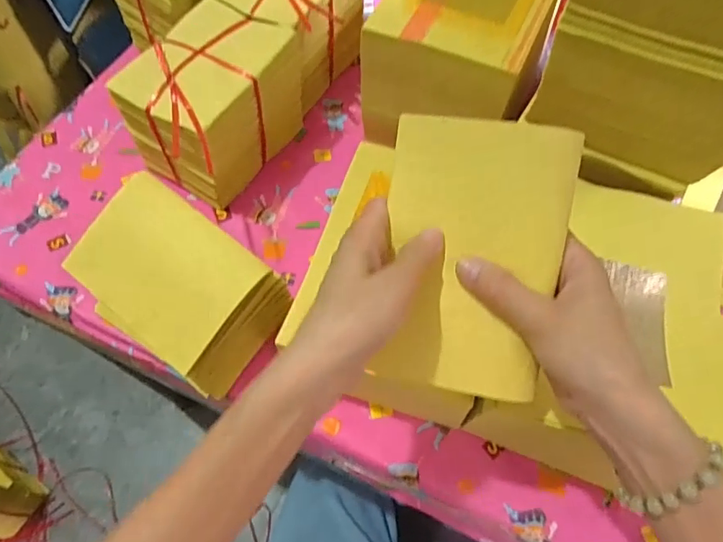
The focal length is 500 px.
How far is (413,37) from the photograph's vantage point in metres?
0.486

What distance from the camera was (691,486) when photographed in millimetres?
257

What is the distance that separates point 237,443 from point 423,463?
0.249m

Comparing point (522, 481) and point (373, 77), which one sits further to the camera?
point (373, 77)

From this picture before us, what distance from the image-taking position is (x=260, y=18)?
21.42 inches

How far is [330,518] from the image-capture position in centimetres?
57.7

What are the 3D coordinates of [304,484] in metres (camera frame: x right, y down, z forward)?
(-0.072, 0.272, 0.626)

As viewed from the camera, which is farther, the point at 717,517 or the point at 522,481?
the point at 522,481

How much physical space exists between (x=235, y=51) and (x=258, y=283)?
25.9cm

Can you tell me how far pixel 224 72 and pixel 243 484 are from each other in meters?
0.401

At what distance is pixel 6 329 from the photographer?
4.077 feet

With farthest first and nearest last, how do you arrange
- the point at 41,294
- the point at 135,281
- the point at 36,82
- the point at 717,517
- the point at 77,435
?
the point at 36,82, the point at 77,435, the point at 41,294, the point at 135,281, the point at 717,517

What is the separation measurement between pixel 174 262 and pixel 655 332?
398 millimetres

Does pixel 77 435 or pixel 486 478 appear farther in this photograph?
pixel 77 435

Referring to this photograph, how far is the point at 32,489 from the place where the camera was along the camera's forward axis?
3.414ft

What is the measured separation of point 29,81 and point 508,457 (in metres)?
1.412

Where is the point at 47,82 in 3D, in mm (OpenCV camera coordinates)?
(-815, -489, 1291)

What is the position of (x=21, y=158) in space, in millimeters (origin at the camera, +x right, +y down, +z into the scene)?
(-402, -133, 585)

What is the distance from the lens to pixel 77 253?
0.432m

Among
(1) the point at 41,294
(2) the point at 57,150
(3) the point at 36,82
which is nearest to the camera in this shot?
(1) the point at 41,294

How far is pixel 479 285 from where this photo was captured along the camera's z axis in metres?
0.297

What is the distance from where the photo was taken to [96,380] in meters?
1.193

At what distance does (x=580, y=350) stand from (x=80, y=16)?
133.0cm
